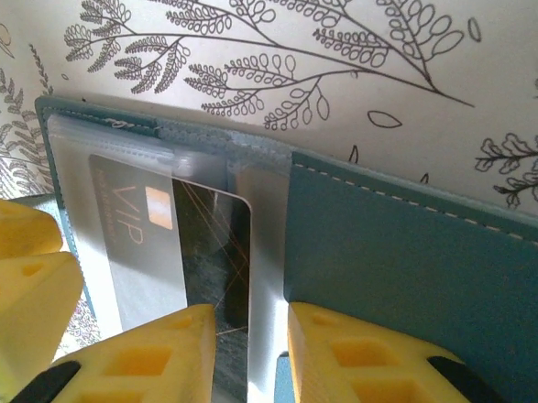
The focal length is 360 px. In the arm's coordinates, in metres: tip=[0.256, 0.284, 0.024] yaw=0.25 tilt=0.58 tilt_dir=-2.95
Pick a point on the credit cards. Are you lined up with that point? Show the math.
Credit cards: at (212, 238)
Spot straight below the gripper: (257, 312)
Gap right in the image ≈ -0.013 m
Gap up in the image ≈ 0.019 m
Image right, in the arm's axes = (cos(yaw), sin(yaw)) = (cos(0.25), sin(0.25)) = (0.969, 0.247)
Image up, in the arm's axes = (-sin(yaw), cos(yaw)) = (-0.247, 0.969)
Move = gap right · image right + gap up · image up = -0.013 · (0.969, 0.247) + 0.019 · (-0.247, 0.969) = (-0.017, 0.015) m
New position = tip + move = (0.256, 0.284) + (-0.017, 0.015) = (0.239, 0.299) m
Distance to move = √((-0.017)² + 0.015²) = 0.023 m
Lined up (within 0.02 m)? 0.023 ≥ 0.02, so no
